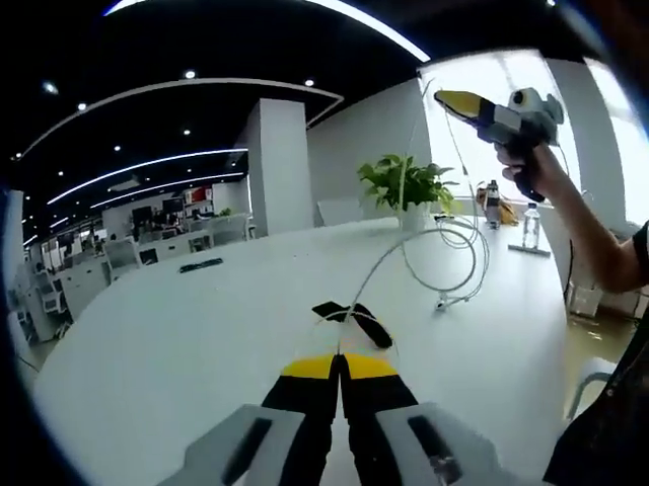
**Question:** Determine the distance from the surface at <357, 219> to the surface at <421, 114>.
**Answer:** It's about 1706 mm.

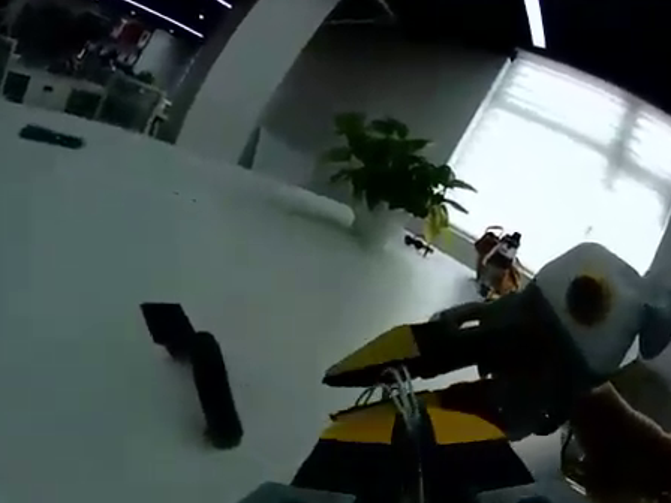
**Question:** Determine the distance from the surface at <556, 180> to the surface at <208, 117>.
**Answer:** It's about 2755 mm.

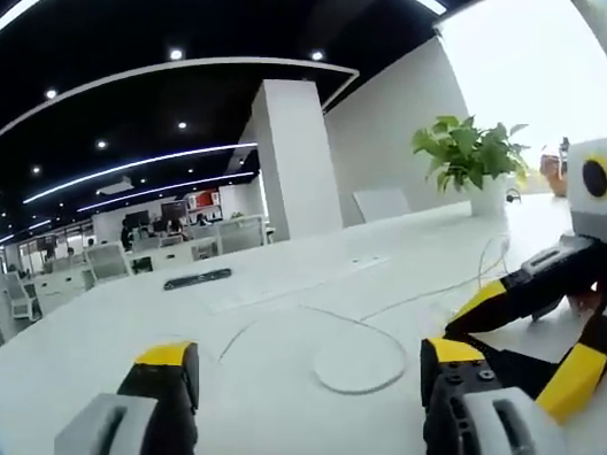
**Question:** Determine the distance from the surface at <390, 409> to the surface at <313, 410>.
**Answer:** It's about 41 mm.

